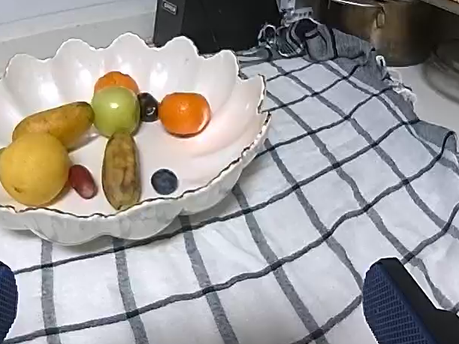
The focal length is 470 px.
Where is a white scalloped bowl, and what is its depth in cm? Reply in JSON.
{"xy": [32, 81], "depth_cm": 46.9}
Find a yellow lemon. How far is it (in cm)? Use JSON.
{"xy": [32, 167], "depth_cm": 33.2}
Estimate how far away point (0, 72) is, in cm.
60.5
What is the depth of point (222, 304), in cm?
28.8
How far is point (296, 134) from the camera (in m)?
0.456
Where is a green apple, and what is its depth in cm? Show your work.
Pixel: (116, 108)
Opposite edges: (93, 114), (140, 108)
Apparent size = √((140 − 93)² + (114 − 108)²) = 47 px
Actual size ≈ 4.3 cm
Depth = focal length × actual size / apparent size = 470 × 4.3 / 47 = 43.0 cm
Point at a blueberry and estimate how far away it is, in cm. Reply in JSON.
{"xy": [164, 179], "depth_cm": 36.9}
